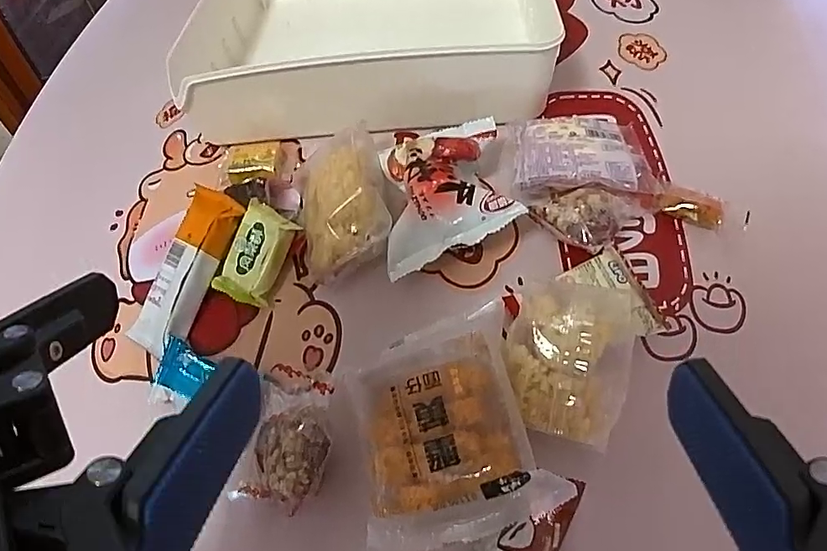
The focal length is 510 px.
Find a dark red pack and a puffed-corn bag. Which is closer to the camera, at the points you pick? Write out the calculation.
Dark red pack: pixel (528, 549), depth: about 22.6 cm
Puffed-corn bag: pixel (566, 368), depth: about 25.7 cm
Depths: 22.6 < 25.7
Closer to the camera: dark red pack
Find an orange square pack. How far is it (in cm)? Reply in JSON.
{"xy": [443, 425], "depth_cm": 24.3}
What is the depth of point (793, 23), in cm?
49.8
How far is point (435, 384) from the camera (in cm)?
25.6
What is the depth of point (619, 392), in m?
0.257
